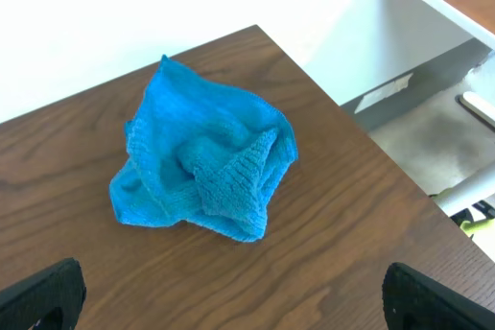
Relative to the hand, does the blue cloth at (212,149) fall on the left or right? Left.
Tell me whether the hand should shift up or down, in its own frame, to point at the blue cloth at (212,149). Down.
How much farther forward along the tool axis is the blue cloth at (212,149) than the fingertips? About 20.1 cm.
